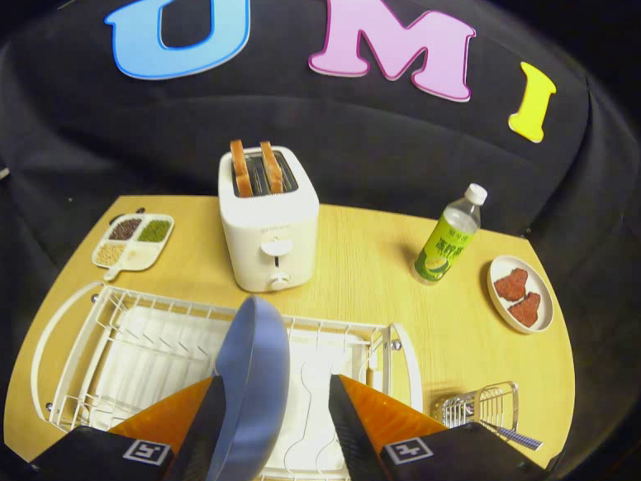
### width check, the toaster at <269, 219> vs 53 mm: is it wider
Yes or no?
Yes

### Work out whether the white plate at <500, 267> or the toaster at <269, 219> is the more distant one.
The white plate

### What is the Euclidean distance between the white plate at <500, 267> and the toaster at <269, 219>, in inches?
19.6 in

